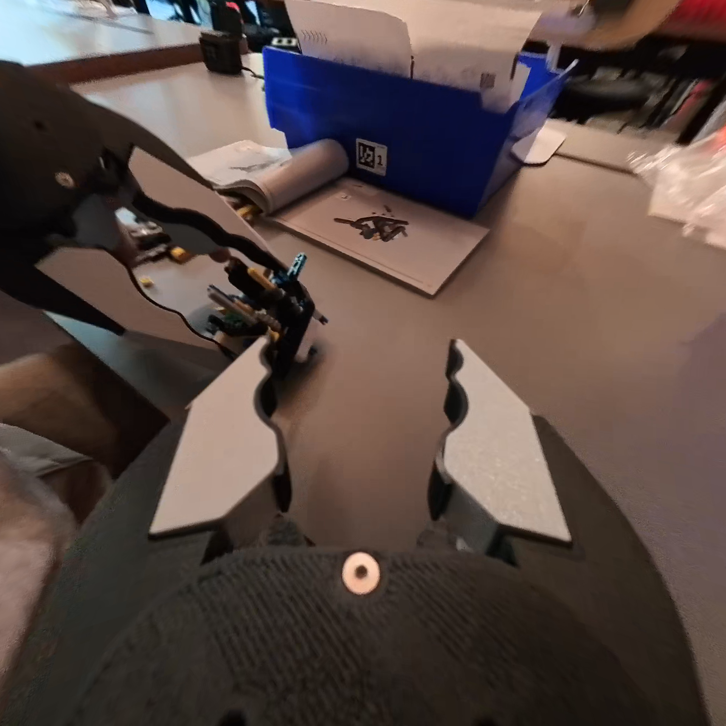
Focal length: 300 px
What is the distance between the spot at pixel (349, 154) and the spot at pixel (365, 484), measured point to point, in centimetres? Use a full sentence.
The segment joining the spot at pixel (349, 154) and the spot at pixel (365, 484) has a length of 36.7 centimetres.
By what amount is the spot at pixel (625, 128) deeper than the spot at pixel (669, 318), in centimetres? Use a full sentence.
From the viewpoint, the spot at pixel (625, 128) is farther than the spot at pixel (669, 318) by approximately 228.8 centimetres.
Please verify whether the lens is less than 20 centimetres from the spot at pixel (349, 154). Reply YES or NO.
NO
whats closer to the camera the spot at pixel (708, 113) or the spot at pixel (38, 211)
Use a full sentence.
Looking at the spot at pixel (708, 113) and the spot at pixel (38, 211), the camera sits closer to the spot at pixel (38, 211).
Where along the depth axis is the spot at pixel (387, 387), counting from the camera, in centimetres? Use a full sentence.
The camera sees the spot at pixel (387, 387) at a depth of 19.8 centimetres.
